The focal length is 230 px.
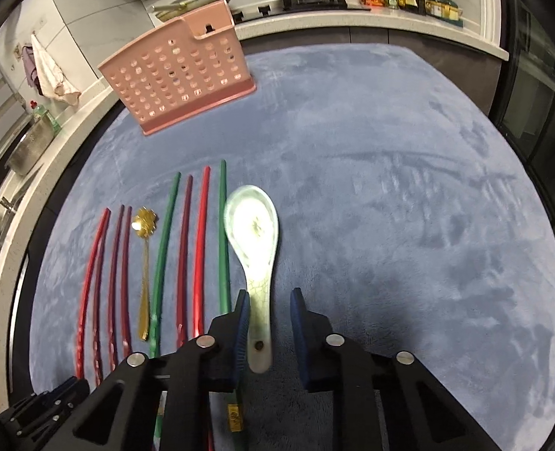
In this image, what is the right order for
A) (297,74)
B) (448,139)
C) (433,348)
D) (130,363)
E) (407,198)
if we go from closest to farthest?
(130,363), (433,348), (407,198), (448,139), (297,74)

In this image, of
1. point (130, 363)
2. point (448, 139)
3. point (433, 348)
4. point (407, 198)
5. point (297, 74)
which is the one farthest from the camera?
point (297, 74)

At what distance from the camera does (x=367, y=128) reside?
0.659 ft

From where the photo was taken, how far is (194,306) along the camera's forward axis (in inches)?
5.64

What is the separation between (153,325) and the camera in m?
0.141

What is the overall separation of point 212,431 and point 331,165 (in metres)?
0.217

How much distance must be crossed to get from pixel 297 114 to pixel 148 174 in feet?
0.604

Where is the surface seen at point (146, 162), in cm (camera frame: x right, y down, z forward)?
(-16.7, -8.3, 25.7)

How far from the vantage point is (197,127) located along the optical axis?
0.267 m

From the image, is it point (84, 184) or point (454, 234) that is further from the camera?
point (84, 184)

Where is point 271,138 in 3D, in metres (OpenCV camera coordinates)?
(-0.006, -0.087, 0.219)

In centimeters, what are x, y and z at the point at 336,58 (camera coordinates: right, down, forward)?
(10.2, -28.4, 30.9)

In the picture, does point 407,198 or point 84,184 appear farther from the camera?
point 84,184

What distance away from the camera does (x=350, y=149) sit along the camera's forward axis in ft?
0.626

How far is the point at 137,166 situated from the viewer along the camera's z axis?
0.852ft

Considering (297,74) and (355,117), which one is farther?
(297,74)

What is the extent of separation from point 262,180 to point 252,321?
11.3 centimetres

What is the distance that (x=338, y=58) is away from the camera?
30.8 centimetres

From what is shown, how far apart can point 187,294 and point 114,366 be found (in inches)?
3.89

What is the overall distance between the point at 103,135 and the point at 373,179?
533 mm

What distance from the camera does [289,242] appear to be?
157mm

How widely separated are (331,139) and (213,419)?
0.793 ft

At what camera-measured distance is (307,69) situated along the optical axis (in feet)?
0.980
